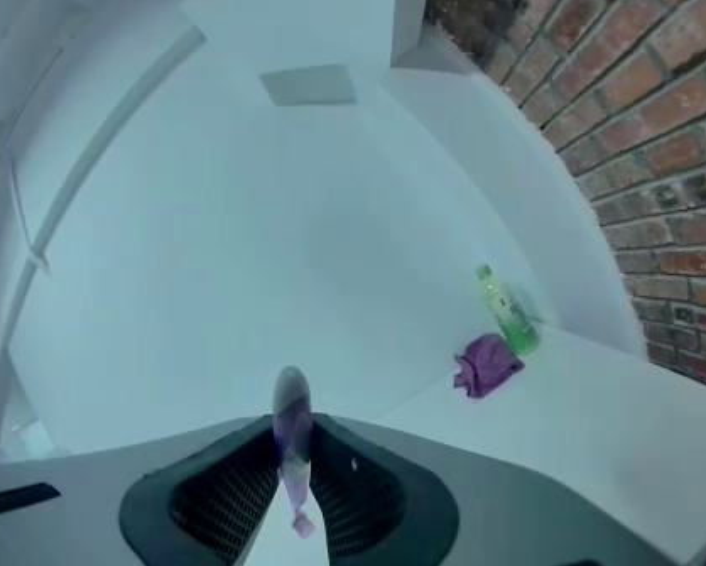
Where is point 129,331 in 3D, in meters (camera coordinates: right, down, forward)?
(-0.762, 0.169, 0.652)

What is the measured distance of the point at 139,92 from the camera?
1.930 ft

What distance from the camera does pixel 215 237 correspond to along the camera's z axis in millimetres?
637

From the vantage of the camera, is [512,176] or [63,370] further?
[63,370]

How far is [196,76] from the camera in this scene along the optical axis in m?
0.61

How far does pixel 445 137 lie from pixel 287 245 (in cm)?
43.1

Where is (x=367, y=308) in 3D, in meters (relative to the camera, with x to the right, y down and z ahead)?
(0.036, 0.062, 0.634)

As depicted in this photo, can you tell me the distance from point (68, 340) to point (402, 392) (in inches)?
53.74

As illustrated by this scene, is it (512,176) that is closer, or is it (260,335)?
(512,176)

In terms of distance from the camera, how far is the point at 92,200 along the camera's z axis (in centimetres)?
63.6

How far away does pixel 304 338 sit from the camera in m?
0.64

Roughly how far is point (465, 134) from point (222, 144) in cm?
62.7

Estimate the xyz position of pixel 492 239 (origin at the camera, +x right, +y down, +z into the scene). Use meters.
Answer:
(0.300, -0.094, 0.537)

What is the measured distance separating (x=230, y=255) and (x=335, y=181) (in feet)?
1.13

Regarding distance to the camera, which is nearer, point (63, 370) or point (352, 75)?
point (352, 75)

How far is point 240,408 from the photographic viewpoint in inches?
25.57

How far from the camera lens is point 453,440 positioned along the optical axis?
42.2 cm

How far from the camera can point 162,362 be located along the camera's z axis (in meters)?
0.65

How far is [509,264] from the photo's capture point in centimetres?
52.2

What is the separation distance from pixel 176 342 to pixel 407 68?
0.95 meters

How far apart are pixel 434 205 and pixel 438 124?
0.19 metres
